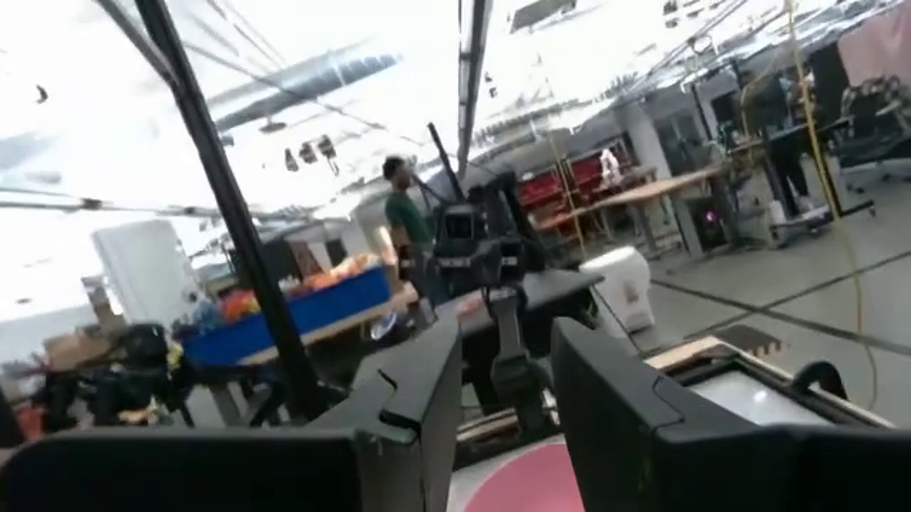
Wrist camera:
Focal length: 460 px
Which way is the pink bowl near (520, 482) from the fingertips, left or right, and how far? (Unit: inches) right by 1.9 in
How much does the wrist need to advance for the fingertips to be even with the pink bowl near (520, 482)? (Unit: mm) approximately 252 mm
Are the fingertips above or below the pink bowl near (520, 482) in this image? above
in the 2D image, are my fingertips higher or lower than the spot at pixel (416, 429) higher
